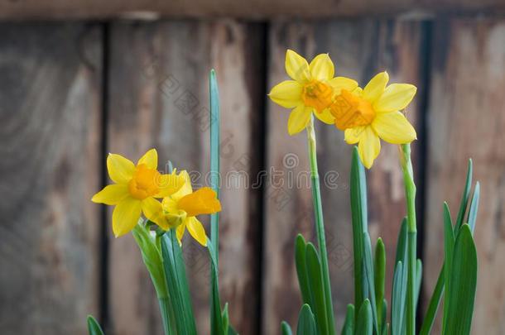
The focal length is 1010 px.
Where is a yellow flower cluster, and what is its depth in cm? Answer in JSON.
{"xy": [345, 104], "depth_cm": 64.5}
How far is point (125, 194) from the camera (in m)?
0.654
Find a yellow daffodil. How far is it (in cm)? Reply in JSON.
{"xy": [374, 116], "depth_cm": 66.3}
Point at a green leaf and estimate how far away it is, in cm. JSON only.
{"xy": [214, 154], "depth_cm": 69.4}
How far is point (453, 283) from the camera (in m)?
0.661
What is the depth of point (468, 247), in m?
0.640
